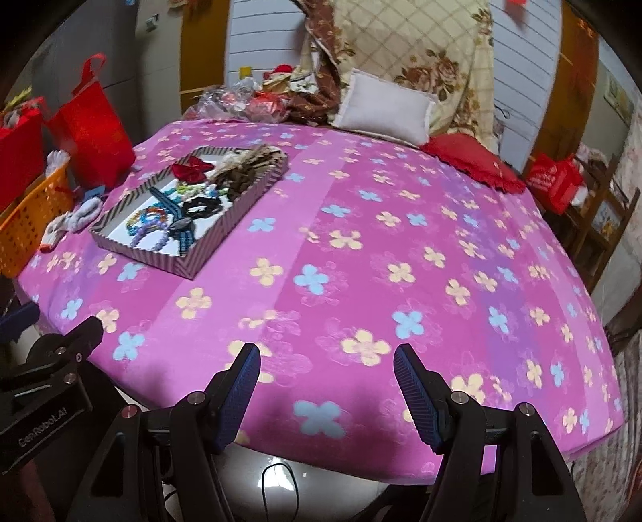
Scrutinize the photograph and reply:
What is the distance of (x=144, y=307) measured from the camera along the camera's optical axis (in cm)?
22.4

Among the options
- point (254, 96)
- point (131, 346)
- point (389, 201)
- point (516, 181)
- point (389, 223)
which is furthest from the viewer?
point (254, 96)

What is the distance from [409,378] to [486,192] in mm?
737

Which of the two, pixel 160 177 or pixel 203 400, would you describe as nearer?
pixel 203 400

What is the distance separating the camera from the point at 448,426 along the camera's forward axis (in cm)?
6.2

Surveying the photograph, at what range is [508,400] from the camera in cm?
19.6

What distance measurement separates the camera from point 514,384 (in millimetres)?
209

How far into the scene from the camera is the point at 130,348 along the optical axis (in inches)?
7.51

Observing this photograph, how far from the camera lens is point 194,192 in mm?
371

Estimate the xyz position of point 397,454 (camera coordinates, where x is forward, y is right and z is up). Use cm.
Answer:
(16.4, 6.2, -14.1)

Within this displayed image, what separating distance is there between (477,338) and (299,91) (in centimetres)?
111.0

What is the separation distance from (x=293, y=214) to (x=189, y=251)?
172mm

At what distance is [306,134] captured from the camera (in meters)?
0.678

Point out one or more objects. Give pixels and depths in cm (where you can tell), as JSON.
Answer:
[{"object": "blue strap", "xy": [182, 227]}, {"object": "pink flowered tablecloth", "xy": [361, 241], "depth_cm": 33.7}, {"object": "striped shallow box", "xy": [236, 213], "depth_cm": 32.0}, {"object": "red bow", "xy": [191, 169], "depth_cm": 40.3}, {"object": "orange basket", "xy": [24, 224]}, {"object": "white cushion", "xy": [385, 108], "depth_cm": 84.2}]

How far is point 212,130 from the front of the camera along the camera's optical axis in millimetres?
686

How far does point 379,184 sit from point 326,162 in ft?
0.453

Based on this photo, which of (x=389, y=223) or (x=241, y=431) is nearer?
(x=241, y=431)

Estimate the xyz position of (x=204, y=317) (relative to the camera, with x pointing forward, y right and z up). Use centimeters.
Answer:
(23.0, -12.1, -3.3)
